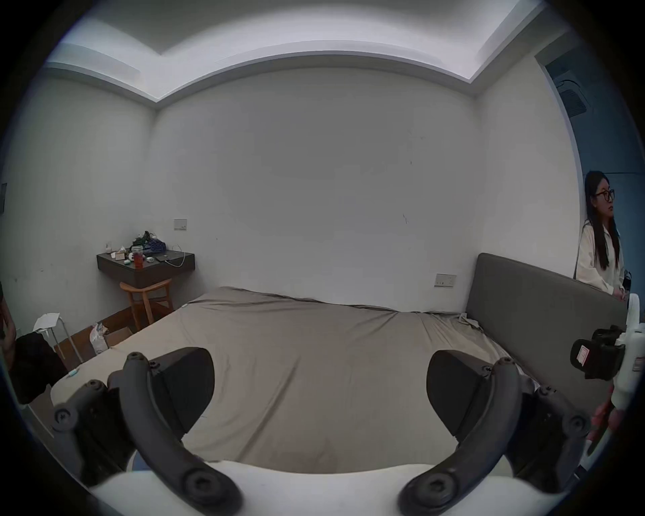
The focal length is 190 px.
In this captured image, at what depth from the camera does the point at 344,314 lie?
46.90 inches

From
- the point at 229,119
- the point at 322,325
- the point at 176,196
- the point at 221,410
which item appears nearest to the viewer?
the point at 221,410

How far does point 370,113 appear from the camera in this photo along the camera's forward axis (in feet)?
3.506

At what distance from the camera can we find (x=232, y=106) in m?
1.139

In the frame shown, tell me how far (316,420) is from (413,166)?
1.451m

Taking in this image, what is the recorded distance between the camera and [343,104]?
3.520ft

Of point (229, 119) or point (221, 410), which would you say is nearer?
point (221, 410)

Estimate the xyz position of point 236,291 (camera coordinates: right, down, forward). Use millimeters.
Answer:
(-653, 251, 1345)

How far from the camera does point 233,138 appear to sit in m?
1.195

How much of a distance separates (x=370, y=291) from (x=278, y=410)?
0.990 m

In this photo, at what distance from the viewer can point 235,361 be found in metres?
0.650

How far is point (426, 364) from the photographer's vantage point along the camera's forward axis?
0.703 meters

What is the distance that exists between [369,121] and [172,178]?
5.720ft

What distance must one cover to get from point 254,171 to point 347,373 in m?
1.357

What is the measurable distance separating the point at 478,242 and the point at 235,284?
1926 millimetres

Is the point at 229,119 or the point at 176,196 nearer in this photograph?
the point at 229,119

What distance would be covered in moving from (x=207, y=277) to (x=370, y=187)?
4.760 ft

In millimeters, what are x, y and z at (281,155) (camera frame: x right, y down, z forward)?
(-286, -725, 1191)

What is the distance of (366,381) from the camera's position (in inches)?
24.61

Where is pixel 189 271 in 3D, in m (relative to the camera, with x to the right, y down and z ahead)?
(-1.188, 0.115, 1.440)

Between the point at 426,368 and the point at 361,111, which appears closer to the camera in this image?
the point at 426,368

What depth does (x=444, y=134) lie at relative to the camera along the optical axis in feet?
3.361

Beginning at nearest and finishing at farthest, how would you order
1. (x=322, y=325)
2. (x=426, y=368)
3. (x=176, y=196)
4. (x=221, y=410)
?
1. (x=221, y=410)
2. (x=426, y=368)
3. (x=322, y=325)
4. (x=176, y=196)
